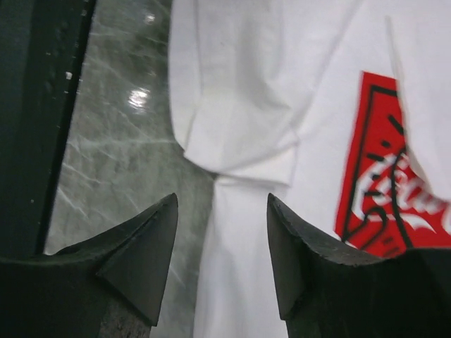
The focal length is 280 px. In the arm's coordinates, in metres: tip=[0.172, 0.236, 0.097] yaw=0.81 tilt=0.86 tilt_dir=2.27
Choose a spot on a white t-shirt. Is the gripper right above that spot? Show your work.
White t-shirt: at (332, 158)
Where the gripper would land: (212, 186)
Error right in the picture ≈ 0.111 m
Error up in the picture ≈ 0.026 m
Picture right, in the arm's axes = (cos(yaw), sin(yaw)) = (cos(0.81), sin(0.81)) = (0.689, 0.724)
Picture up, in the arm's axes = (-sin(yaw), cos(yaw)) = (-0.724, 0.689)
Move = error right * picture right + error up * picture up = 0.111 * (0.689, 0.724) + 0.026 * (-0.724, 0.689) = (0.058, 0.098) m
Target = tip + move = (0.172, 0.236) + (0.058, 0.098) = (0.230, 0.334) m
Distance to move = sqrt(0.058^2 + 0.098^2) = 0.114 m
Lined up (within 0.02 m)? 0.114 >= 0.02, so no
